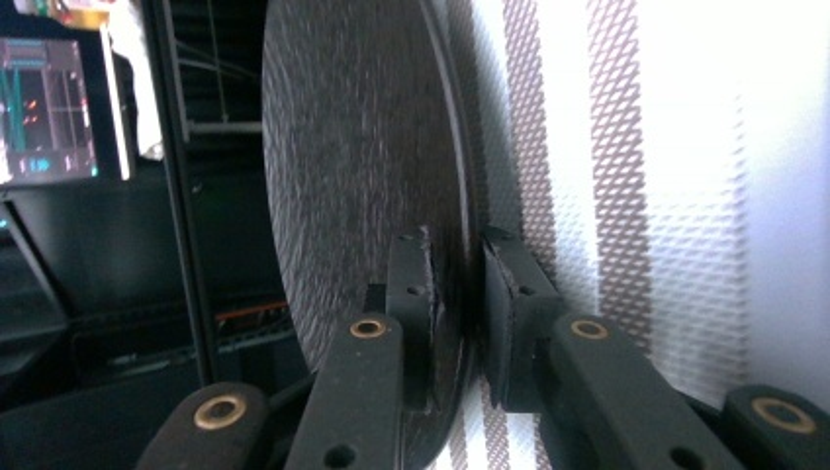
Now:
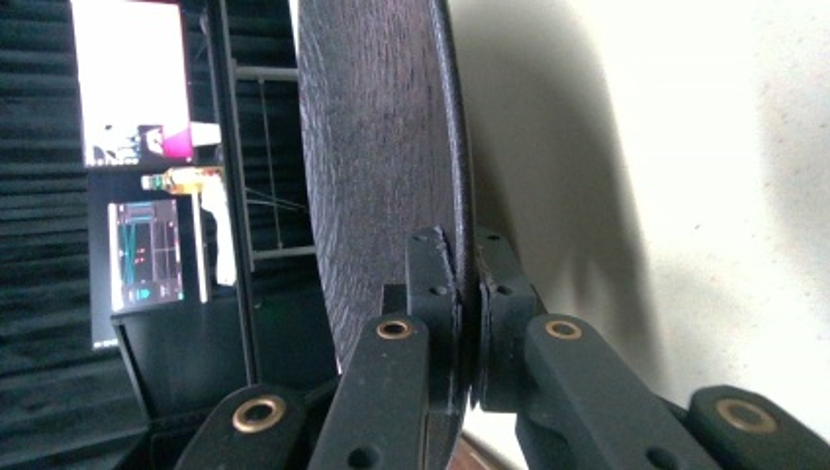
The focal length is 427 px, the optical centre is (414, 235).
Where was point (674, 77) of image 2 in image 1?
out of view
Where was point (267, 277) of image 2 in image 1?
[207, 160]
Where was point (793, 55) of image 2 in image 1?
out of view
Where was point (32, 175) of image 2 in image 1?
out of view
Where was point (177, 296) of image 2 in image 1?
[88, 171]
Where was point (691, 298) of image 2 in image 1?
out of view
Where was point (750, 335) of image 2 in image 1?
out of view
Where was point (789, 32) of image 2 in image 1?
out of view
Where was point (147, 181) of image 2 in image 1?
[24, 1]
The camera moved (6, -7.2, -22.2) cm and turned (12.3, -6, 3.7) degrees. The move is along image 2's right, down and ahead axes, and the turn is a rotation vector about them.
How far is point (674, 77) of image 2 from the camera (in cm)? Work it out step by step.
In image 1: out of view, so can't triangulate
Estimated depth ≈ 10.4 cm
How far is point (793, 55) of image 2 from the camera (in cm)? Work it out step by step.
In image 1: out of view, so can't triangulate
Estimated depth ≈ 8.4 cm
